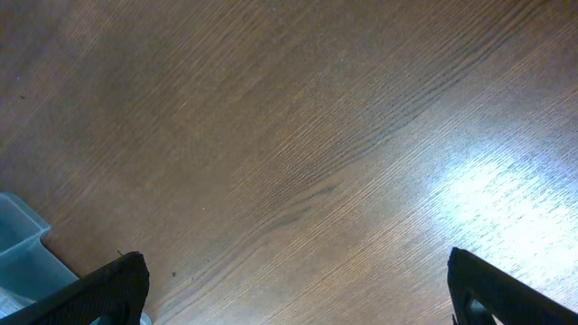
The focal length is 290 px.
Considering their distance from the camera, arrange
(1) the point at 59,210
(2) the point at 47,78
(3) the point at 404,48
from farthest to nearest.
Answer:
(1) the point at 59,210
(2) the point at 47,78
(3) the point at 404,48

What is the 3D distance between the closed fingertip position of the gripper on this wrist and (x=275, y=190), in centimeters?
22.0

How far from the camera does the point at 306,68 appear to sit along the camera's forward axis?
29.0cm

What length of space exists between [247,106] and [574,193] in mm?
346

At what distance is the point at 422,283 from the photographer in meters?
0.324

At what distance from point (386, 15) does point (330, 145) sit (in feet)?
0.442

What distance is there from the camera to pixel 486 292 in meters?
0.075

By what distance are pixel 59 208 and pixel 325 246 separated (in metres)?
0.308

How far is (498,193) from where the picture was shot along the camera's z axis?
301 millimetres

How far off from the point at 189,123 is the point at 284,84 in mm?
108

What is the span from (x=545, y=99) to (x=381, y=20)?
0.583 feet

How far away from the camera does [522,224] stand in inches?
12.03

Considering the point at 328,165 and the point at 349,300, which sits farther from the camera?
the point at 349,300

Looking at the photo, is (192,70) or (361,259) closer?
(192,70)

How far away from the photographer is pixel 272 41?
0.288 meters

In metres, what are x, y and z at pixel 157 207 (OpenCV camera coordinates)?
(-0.144, 0.051, 0.326)

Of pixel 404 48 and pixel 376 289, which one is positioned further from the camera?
pixel 376 289

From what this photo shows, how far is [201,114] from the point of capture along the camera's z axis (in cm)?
30.4

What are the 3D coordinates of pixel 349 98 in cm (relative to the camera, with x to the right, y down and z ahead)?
(6.3, -6.3, 29.3)

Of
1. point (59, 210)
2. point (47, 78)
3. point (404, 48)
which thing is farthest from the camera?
point (59, 210)

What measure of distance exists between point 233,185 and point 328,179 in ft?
0.333

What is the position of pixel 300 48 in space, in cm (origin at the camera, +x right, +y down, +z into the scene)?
(1.4, -11.1, 28.7)

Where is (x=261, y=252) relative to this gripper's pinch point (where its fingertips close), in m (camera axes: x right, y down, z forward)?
(-0.028, 0.067, 0.234)

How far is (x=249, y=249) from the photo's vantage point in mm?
329

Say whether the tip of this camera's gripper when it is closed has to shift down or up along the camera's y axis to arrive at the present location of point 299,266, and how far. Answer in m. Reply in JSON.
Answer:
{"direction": "down", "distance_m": 0.084}

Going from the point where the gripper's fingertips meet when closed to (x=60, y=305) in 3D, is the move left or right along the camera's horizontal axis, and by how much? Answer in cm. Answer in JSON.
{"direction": "left", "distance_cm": 4.8}

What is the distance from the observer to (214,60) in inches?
11.58
